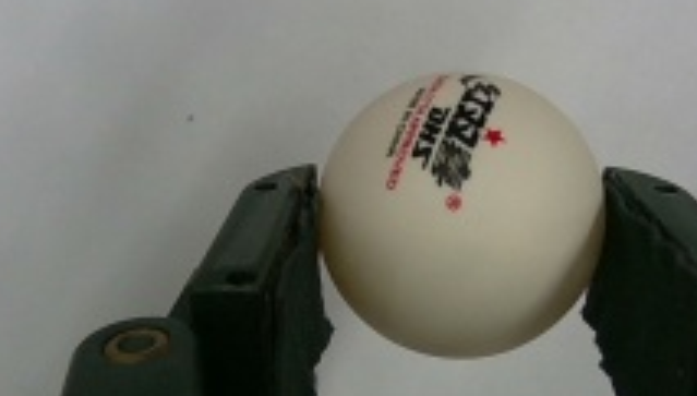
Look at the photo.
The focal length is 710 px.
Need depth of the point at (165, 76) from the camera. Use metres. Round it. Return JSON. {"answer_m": 0.21}
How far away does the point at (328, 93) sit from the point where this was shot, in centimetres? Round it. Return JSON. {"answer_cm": 21}
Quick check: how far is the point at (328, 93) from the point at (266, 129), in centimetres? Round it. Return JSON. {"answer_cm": 2}
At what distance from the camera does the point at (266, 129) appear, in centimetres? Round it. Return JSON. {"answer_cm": 21}
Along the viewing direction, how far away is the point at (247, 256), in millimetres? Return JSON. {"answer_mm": 81}
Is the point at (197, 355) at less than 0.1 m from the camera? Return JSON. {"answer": true}
